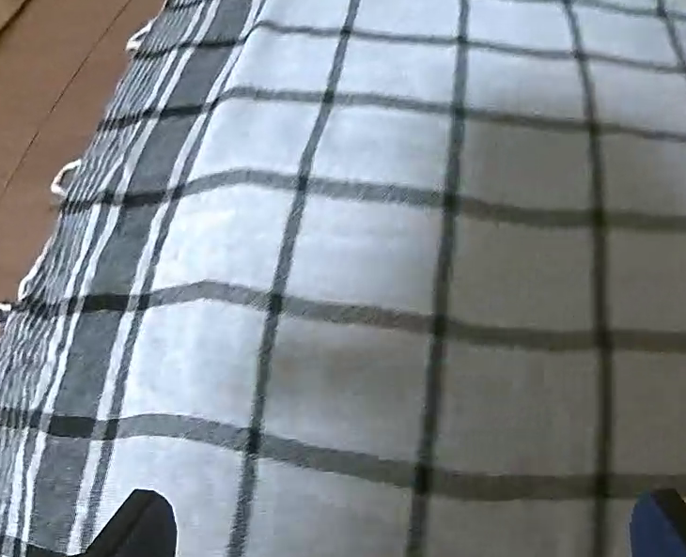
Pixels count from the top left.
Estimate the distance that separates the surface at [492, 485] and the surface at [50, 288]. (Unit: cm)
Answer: 20.3 cm
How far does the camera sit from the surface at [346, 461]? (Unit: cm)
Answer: 18.3 cm
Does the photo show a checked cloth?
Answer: yes
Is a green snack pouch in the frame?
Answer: no
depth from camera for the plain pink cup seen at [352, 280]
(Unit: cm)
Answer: plain pink cup not visible
